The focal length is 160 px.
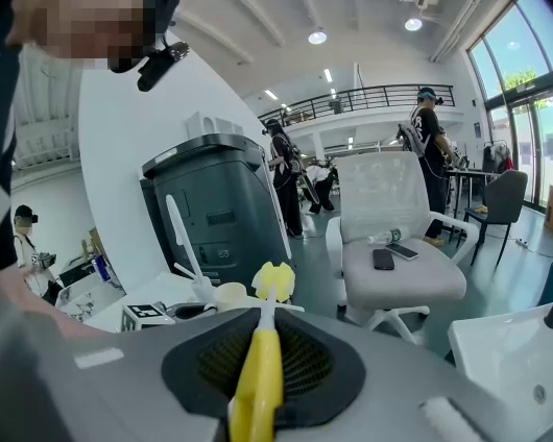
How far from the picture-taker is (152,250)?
64.7 centimetres

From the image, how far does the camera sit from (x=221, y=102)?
232.4cm

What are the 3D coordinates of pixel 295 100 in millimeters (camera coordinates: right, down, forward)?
(722, -4335, 4938)

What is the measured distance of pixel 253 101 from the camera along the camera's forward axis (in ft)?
16.809

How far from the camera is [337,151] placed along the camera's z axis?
5417mm

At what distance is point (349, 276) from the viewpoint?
0.531m

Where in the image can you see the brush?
[257, 389]

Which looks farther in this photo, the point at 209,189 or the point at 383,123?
the point at 383,123

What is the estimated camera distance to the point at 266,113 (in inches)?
211.11

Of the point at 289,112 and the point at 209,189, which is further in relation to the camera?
the point at 289,112

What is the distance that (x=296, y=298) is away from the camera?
1.036 meters

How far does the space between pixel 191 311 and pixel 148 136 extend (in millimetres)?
1903

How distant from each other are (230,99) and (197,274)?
334.7cm

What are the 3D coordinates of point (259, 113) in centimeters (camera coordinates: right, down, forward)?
(-62.0, -414.9, 541.1)

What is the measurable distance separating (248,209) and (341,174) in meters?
0.504

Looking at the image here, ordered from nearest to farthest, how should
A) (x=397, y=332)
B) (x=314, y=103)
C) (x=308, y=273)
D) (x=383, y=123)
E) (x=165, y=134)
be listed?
(x=397, y=332), (x=308, y=273), (x=165, y=134), (x=383, y=123), (x=314, y=103)

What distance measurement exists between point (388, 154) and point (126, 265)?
1393 mm

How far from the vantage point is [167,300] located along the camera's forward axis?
463 millimetres
